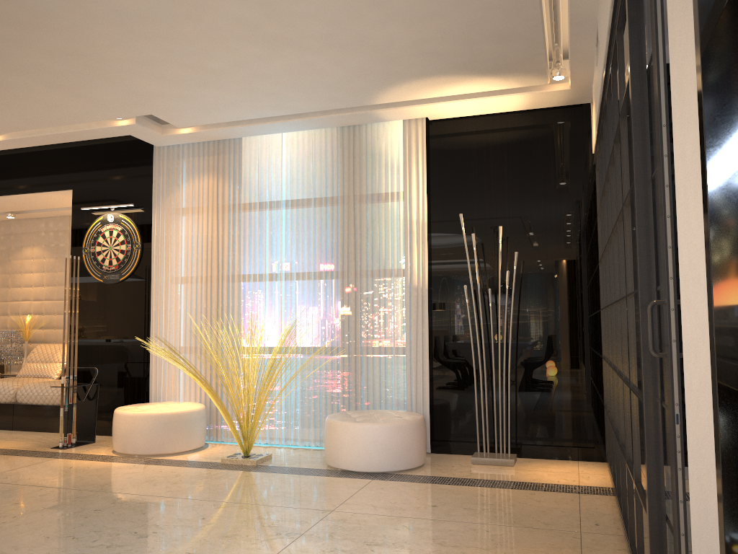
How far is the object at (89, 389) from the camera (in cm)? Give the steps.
Opposite edges: (84, 366), (84, 400)
Physical span: about 29.5 cm
Span in the image = 400 - 366 = 34 px
Focal length: about 640 px
Depth = focal length * physical span / span in the image = 640 * 29.5 / 34 = 555.3 cm
